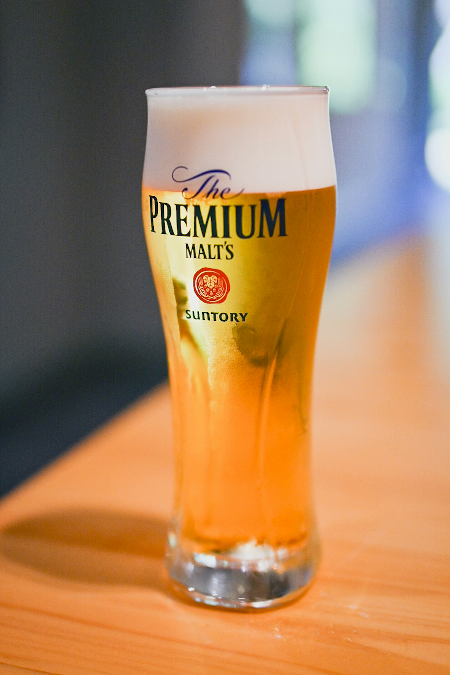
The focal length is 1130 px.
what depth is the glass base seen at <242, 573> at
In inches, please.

Approx. 16.1 inches.

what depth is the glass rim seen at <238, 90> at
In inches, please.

Approx. 14.6 inches.

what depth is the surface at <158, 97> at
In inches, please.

Approx. 15.2 inches.

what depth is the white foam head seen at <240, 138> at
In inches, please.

Approx. 14.8 inches.

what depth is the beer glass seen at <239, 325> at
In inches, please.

Approx. 15.3 inches.

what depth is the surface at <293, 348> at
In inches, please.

Approx. 15.9 inches.

